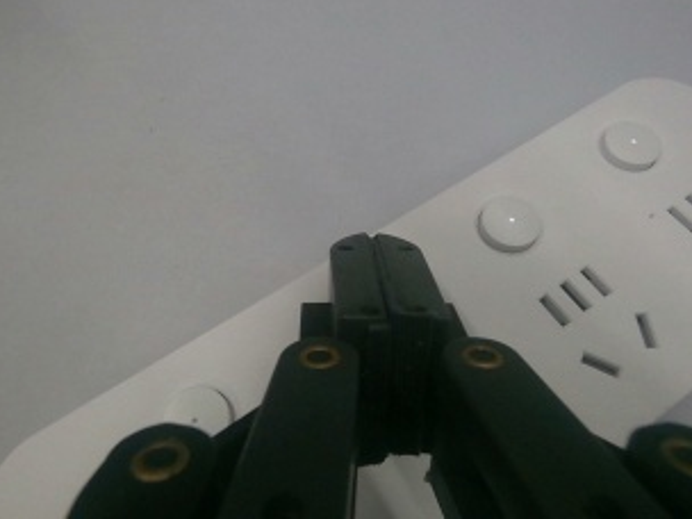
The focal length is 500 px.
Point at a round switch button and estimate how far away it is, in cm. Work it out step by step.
Position in the image: (511, 226)
Opposite edges: (487, 204), (529, 246)
Apparent span = √((529 - 487)² + (246 - 204)²) = 59 px
True span ≈ 1.4 cm
Depth = focal length · true span / apparent span = 500 · 1.4 / 59 = 11.9 cm
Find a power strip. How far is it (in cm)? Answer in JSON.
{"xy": [611, 246], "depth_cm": 11.5}
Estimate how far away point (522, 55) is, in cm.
18.8
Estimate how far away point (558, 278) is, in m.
0.111
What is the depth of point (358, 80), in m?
0.184
